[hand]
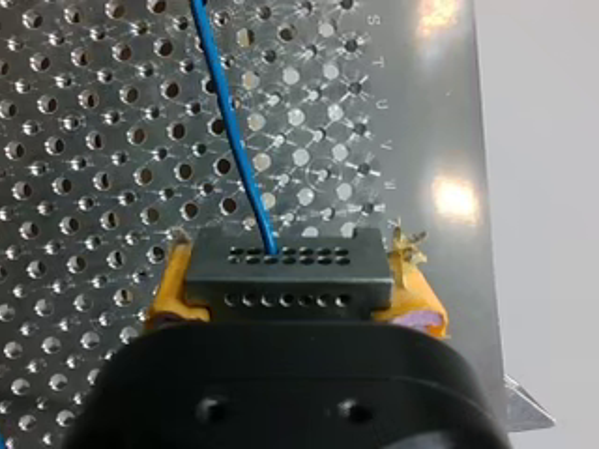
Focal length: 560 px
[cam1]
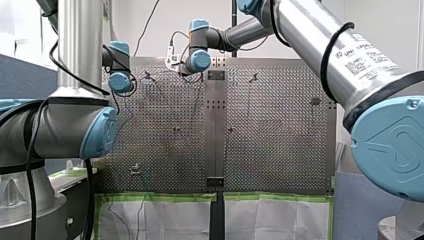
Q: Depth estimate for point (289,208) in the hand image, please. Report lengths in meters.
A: 0.298
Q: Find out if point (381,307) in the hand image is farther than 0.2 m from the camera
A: no
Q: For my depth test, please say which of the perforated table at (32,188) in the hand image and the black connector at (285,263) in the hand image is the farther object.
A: perforated table
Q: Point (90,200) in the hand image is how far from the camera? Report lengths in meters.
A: 0.290
